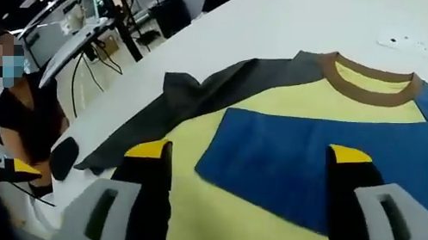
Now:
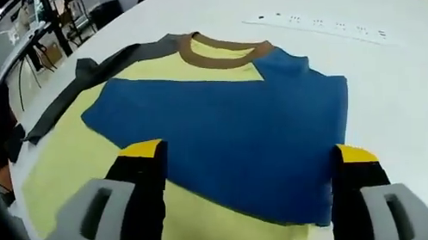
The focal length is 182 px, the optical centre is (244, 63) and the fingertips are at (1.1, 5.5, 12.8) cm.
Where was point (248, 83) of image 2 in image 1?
[414, 127]
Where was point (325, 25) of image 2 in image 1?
out of view
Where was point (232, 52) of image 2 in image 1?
[386, 84]
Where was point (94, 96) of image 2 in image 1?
[207, 135]
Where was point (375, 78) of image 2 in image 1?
out of view
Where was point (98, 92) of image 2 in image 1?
[213, 128]
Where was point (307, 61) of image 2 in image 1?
out of view
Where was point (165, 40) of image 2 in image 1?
[301, 59]
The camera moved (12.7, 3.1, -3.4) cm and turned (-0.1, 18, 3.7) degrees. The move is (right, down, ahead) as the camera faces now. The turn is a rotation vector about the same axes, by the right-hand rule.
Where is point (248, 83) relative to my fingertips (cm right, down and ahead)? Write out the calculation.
Match in image 1: (414, 127)
Lens distortion: too large to triangulate
Depth: about 19.2 cm
Right of the camera = (x - centre x) * depth / focal length = (248 - 244) * 19.2 / 182 = 0.4 cm
Down from the camera = (y - centre y) * depth / focal length = (83 - 63) * 19.2 / 182 = 2.1 cm
From the fingertips = (right, down, depth) - fingertips = (0.4, 2.1, 19.2) - (1.1, 5.5, 12.8) = (-0.7, -3.4, 6.4) cm
Between the fingers? no
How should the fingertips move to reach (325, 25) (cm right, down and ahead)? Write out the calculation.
Match in image 1: out of view, so can't triangulate
Depth: about 28.3 cm
Right of the camera: about 13.8 cm
Down from the camera: about -6.5 cm
From the fingertips = (right, down, depth) - fingertips = (13.8, -6.5, 28.3) - (1.1, 5.5, 12.8) = (12.7, -12.0, 15.5) cm
Between the fingers? no
